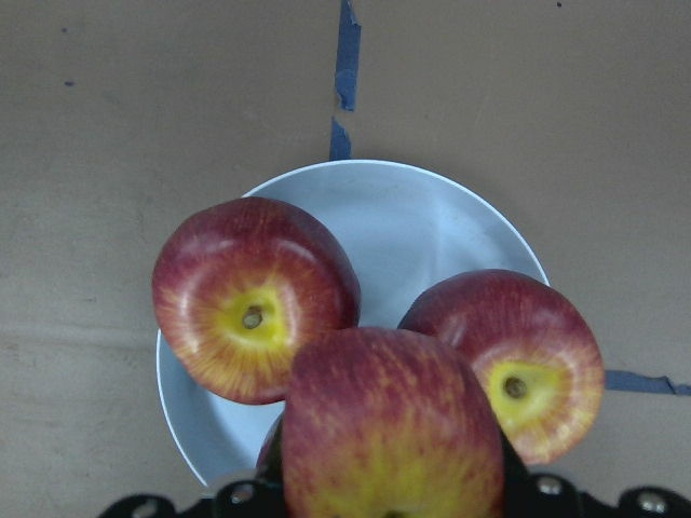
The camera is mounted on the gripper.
1. Depth comparison between the spot at pixel (297,391) and the spot at pixel (606,299): which is farther?
the spot at pixel (606,299)
2. What's the range from the camera to the spot at pixel (374,249)?
0.236 meters
3. What's the distance to the spot at pixel (171,82) from the camera position?
0.231 meters
4. Depth estimate for the spot at pixel (119,82), please.
0.231 meters
5. What is the Euclidean distance between the spot at pixel (54,194) and the spot at pixel (171,82)?
0.077 meters
6. Camera distance of the spot at pixel (54,194)?
0.237 meters
7. Quick one: depth of the spot at pixel (228,295)?
0.168 meters
